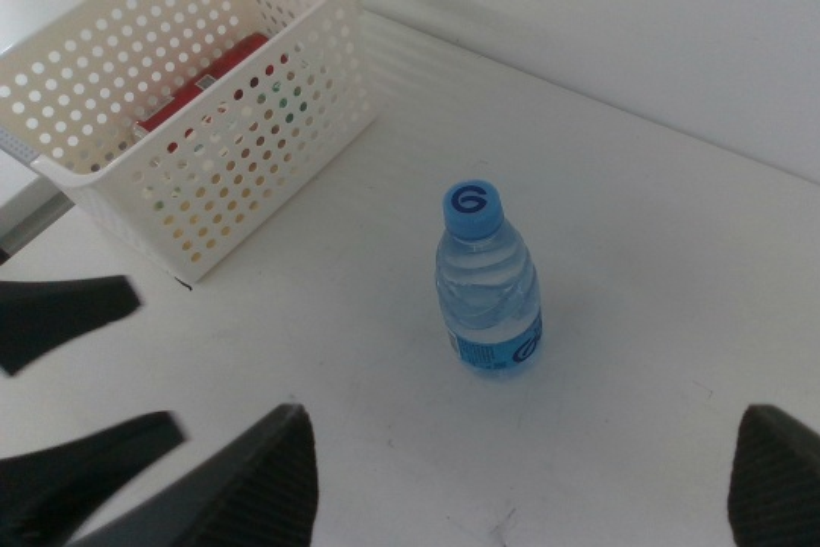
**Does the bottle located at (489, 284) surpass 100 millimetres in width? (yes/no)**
No.

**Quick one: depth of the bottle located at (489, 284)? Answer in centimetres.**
38.6 centimetres.

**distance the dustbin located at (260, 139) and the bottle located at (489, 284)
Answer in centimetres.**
25.2 centimetres.

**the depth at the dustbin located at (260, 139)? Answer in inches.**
20.9 inches.

